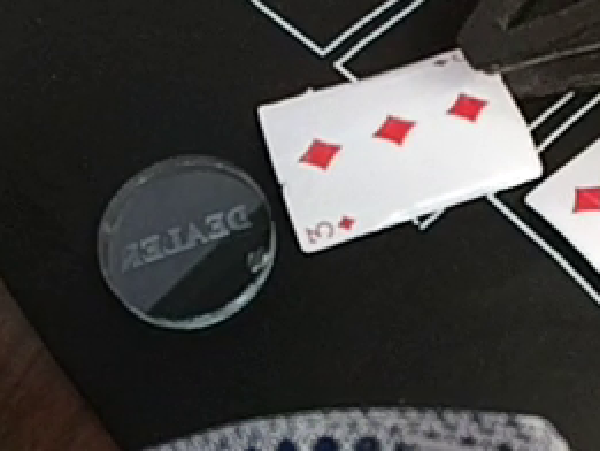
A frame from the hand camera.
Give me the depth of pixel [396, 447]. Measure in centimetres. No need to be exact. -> About 7 cm from the camera.
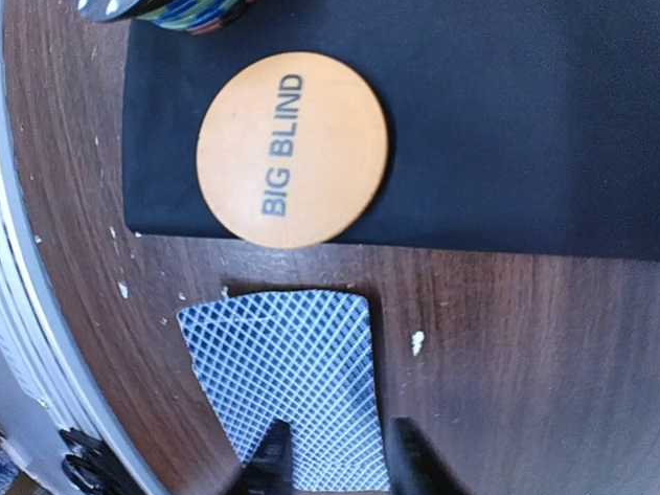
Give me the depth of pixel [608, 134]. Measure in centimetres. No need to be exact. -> About 7 cm from the camera.
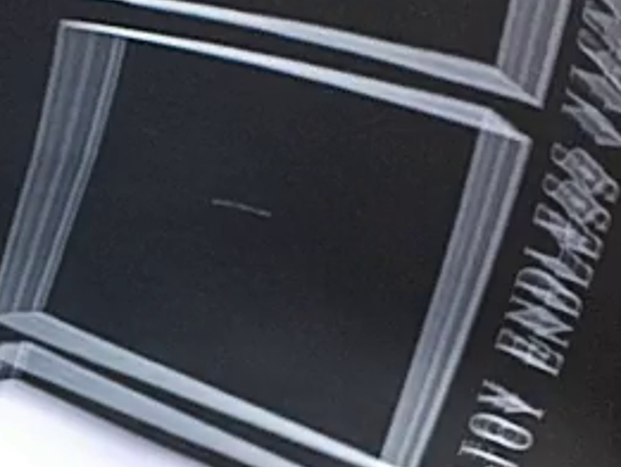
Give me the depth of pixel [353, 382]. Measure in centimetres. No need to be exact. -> About 15 cm from the camera.
